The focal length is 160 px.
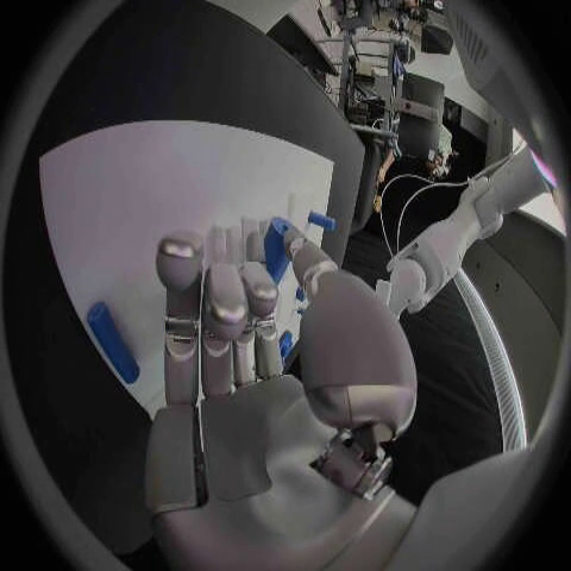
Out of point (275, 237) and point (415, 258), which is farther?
point (415, 258)

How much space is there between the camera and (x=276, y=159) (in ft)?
0.481

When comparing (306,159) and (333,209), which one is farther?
(333,209)

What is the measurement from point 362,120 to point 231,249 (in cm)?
139.8

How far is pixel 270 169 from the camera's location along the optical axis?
145mm

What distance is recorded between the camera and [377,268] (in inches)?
71.78

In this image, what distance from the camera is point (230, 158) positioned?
106 millimetres

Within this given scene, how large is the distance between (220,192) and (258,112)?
7.4 centimetres

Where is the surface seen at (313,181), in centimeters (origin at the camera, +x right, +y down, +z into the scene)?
(5.1, -12.8, 22.5)

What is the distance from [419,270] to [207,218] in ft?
1.138

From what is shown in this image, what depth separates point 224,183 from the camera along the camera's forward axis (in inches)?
4.35

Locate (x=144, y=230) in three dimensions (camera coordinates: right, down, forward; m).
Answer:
(-0.083, -0.027, 0.074)

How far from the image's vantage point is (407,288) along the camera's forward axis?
0.829 ft

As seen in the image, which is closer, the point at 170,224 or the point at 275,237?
the point at 170,224

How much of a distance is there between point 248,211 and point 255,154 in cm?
4.3

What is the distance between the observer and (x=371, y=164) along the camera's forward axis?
106.3 cm

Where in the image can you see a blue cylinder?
[113,340]

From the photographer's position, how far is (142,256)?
78 millimetres
